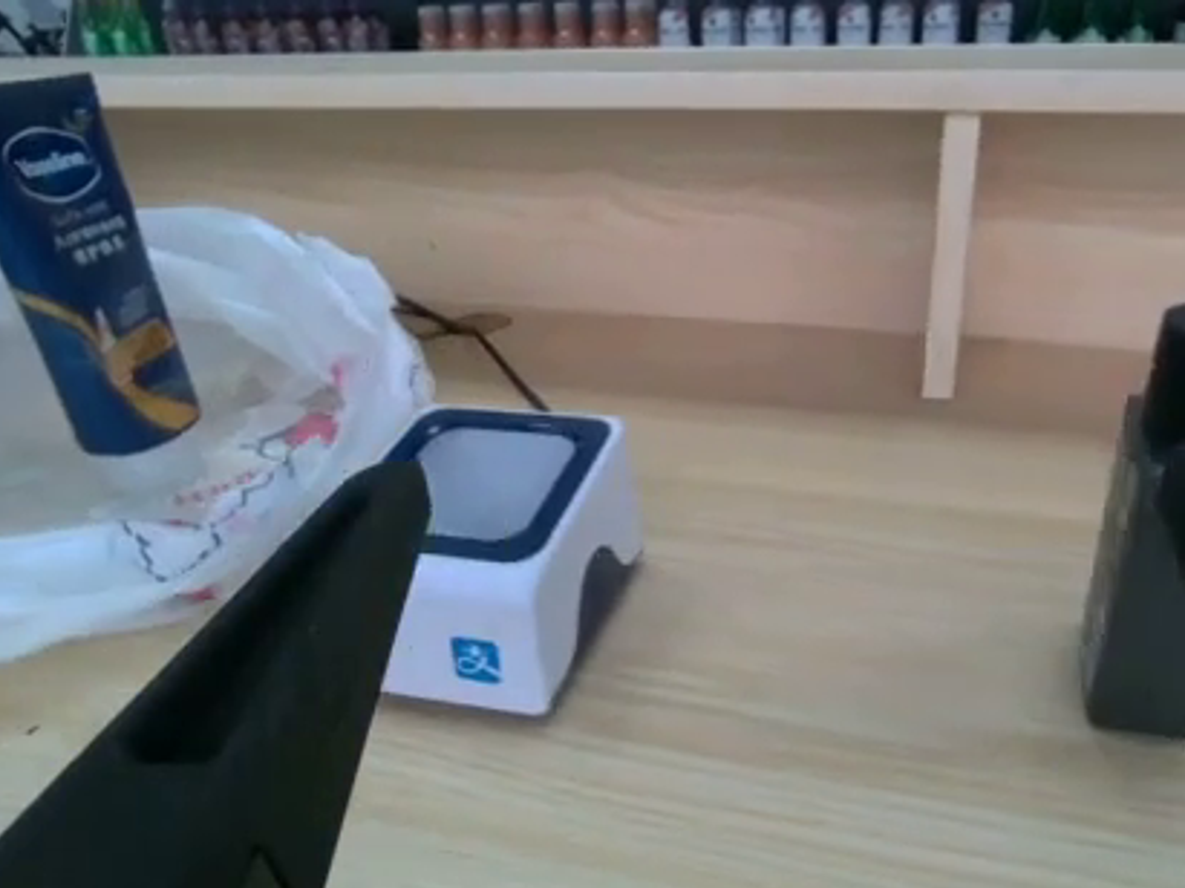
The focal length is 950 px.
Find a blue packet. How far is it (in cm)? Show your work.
Location: (27, 142)
Opposite edges: (10, 282), (142, 239)
Size in pixels = sqrt((142 - 10)^2 + (282 - 239)^2) = 139 px
True size: about 6.1 cm
Distance from the camera = focal length * true size / size in pixels = 950 * 6.1 / 139 = 41.7 cm
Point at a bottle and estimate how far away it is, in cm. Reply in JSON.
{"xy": [1148, 653], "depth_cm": 29.6}
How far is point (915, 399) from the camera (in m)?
0.532
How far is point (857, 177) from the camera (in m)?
0.573
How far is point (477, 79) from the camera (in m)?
0.502
